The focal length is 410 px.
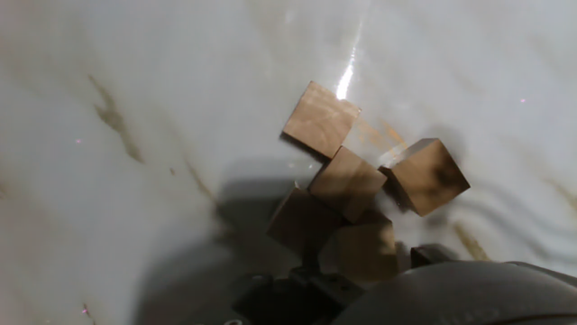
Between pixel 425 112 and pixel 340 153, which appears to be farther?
pixel 425 112

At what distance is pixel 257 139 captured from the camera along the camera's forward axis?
9.29 inches

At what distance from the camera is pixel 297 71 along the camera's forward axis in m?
0.234

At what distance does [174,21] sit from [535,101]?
211mm

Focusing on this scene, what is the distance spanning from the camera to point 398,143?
0.774 ft

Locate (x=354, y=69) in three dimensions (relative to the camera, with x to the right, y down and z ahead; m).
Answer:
(0.035, -0.054, 0.234)

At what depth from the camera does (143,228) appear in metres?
0.239

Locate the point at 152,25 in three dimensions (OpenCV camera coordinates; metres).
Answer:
(-0.080, -0.079, 0.233)

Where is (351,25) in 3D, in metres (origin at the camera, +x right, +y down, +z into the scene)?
(0.032, -0.079, 0.233)

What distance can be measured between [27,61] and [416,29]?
0.223m

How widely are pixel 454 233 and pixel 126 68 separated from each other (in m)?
0.212

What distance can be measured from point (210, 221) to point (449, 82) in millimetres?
160

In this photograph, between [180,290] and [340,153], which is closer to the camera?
[340,153]

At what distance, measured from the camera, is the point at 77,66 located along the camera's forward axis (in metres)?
0.234

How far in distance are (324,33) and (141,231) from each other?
15.6cm

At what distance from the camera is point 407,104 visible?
9.25 inches

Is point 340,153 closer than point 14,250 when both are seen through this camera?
Yes

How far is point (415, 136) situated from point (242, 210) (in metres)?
0.109

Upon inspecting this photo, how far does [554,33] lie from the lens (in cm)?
23.3

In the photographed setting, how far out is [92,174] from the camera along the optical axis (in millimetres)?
237

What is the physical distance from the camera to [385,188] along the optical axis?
9.34 inches
